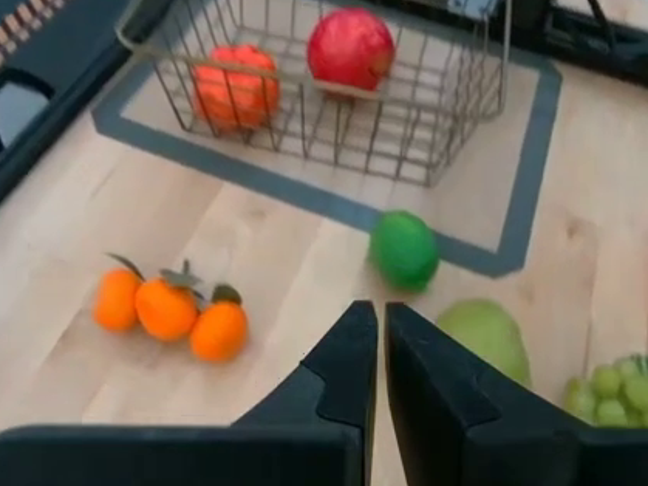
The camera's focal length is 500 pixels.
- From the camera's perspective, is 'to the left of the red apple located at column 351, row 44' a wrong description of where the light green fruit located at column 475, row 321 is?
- yes
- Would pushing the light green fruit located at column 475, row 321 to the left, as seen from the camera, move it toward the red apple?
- yes
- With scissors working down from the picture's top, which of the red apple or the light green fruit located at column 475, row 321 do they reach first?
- the red apple
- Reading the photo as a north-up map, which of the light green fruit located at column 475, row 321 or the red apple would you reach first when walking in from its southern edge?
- the light green fruit
